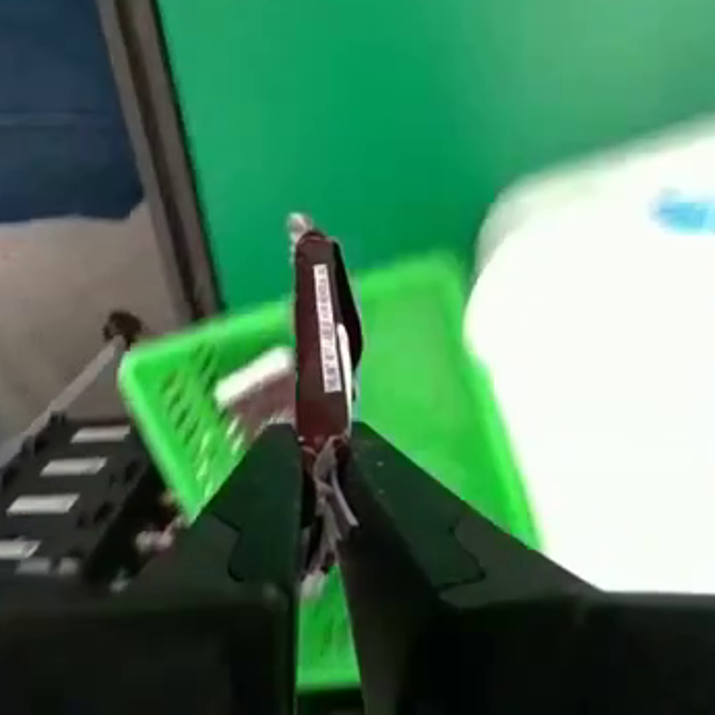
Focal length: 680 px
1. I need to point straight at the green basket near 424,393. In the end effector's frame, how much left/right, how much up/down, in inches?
Right: 2.1 inches / down: 2.2 inches
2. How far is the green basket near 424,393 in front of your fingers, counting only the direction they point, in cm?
14.4 centimetres
